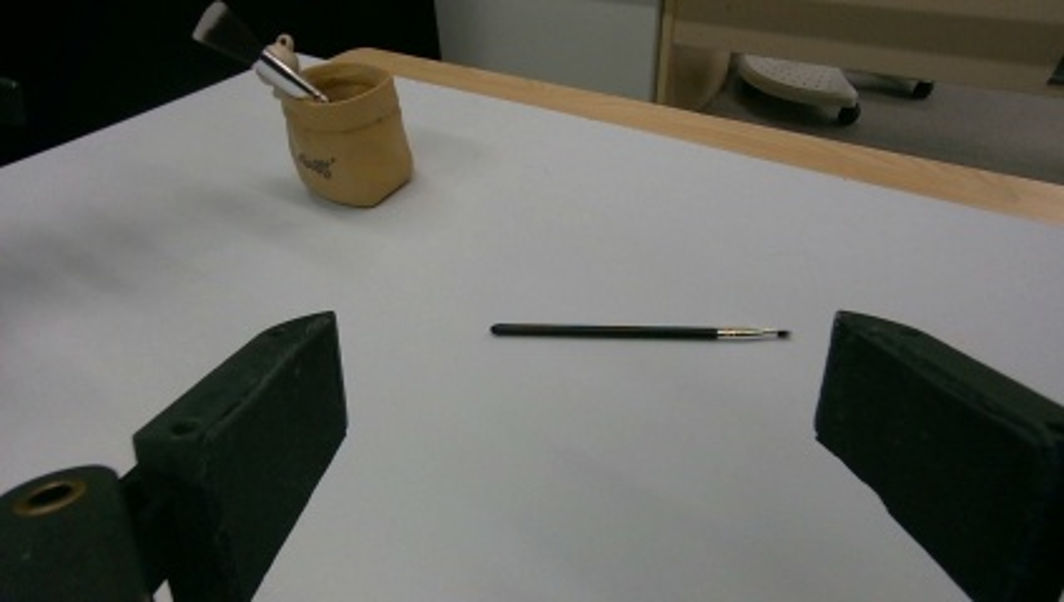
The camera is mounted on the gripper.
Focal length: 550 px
What's the tan cup's width?

3.0in.

Estimate the distance from the camera to the tan cup.

13.9in.

Tell me the actual length of the tan cup.

4.2in.

